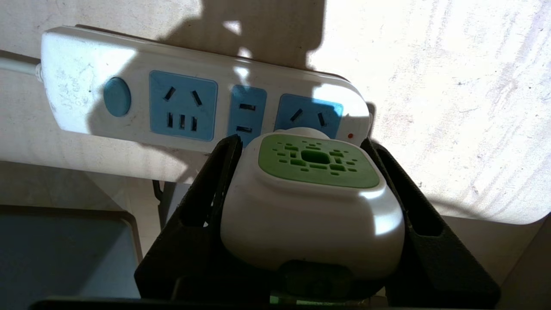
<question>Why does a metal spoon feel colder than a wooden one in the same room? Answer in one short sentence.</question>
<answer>Metal conducts heat away from your hand faster than wood does.</answer>
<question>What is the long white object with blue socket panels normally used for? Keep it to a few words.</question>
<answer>Plugging in several electrical devices</answer>
<question>How far away does the spot at column 452, row 34 sit from the point where this was shot? [cm]</question>
<answer>about 13.4cm</answer>
<question>How far would I have to move to get from the power strip at column 85, row 69 to the spot at column 348, row 237 in a straight line? [cm]</question>
<answer>about 13.3cm</answer>
<question>Work out whether the spot at column 302, row 69 or the spot at column 348, row 237 is the more distant one.</question>
<answer>the spot at column 302, row 69</answer>
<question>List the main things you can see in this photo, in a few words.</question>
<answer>Power strip, white and green device, black gripper, pale tabletop</answer>
<question>How far away does the power strip at column 85, row 69 sit from the point where this was shot? [cm]</question>
<answer>about 12.6cm</answer>
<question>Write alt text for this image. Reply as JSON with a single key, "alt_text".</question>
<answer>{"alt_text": "A black gripper around a white device with a green top, beside a white power strip with blue sockets on a sunlit pale surface."}</answer>
